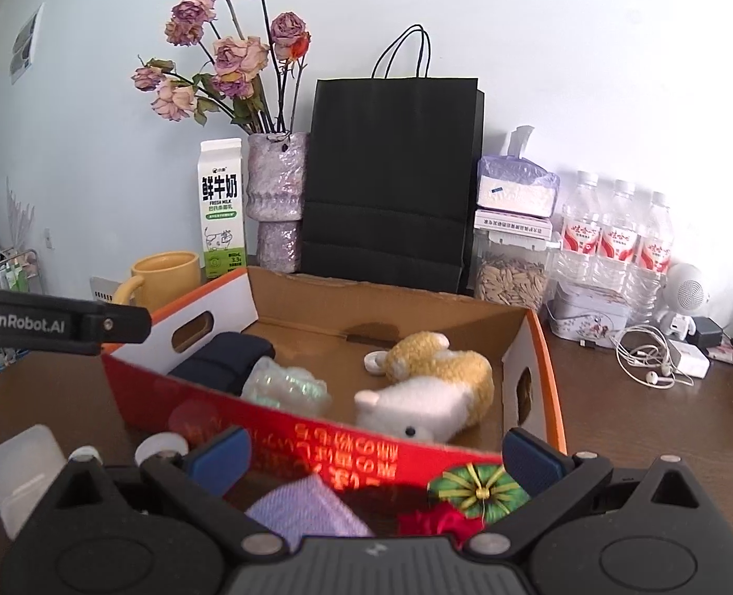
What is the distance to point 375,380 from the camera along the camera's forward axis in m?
0.361

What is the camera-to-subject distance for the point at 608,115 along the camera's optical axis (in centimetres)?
46.4

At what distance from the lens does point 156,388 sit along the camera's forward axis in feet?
0.763

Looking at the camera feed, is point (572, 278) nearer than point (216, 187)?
Yes

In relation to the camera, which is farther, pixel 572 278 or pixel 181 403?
pixel 572 278

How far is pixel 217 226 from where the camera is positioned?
59.9cm

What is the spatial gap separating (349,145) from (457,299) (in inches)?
11.90

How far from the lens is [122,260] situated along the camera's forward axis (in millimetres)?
1006

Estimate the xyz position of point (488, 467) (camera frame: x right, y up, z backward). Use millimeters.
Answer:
(62, -85, -176)

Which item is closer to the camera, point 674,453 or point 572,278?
point 674,453

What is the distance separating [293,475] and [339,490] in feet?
0.102

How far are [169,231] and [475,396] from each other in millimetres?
881

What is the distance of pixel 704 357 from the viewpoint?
1.238 feet

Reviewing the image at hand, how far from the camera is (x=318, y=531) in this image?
0.157 m

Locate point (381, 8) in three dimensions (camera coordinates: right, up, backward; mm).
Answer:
(22, 509, -538)

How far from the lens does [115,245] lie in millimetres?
1003

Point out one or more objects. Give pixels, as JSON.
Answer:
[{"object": "translucent white container", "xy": [25, 466]}]

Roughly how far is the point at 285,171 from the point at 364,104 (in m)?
0.161
